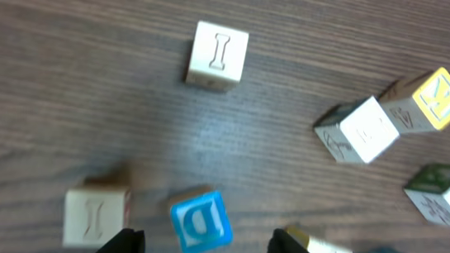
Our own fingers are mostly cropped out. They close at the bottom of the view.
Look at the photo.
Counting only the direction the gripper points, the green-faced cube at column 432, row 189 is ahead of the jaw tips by 78 mm.
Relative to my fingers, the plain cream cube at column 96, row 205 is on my left.
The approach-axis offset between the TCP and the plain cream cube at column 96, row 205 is 44 mm.
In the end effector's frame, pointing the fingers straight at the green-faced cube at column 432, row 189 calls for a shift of 158 mm right and 30 mm down.
